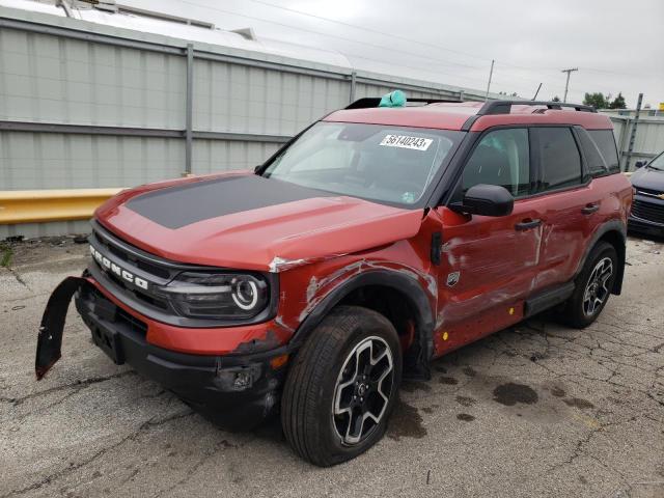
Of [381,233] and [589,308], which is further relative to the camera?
[589,308]

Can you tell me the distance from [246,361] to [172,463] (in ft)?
2.54

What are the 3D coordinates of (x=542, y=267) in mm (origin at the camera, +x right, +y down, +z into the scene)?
(1559, 135, 4059)

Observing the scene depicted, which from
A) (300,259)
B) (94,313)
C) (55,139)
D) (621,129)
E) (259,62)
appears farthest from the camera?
(621,129)

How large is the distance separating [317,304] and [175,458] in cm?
110

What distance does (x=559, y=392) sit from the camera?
3.77 metres

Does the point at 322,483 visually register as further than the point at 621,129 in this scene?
No

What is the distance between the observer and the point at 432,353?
327cm

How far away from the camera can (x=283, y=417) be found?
2635mm

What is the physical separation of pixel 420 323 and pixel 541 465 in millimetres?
975

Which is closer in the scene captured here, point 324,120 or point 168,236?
point 168,236

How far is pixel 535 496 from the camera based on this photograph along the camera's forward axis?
267 centimetres

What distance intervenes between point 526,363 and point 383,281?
78.4 inches

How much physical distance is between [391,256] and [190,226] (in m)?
1.04

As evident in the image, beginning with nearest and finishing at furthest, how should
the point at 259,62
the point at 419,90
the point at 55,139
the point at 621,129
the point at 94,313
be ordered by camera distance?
the point at 94,313 < the point at 55,139 < the point at 259,62 < the point at 419,90 < the point at 621,129

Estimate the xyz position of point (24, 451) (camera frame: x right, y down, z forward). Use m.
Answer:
(-1.55, 1.02, 2.76)

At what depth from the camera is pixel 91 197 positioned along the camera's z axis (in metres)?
6.73

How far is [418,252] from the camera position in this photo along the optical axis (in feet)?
9.95

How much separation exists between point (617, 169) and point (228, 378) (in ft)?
14.3

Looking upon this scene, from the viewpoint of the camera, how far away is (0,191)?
21.2 ft

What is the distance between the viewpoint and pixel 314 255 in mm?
2523

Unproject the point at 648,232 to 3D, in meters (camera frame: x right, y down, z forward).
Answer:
(5.40, -0.27, 9.32)

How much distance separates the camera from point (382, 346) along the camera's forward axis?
2896 mm
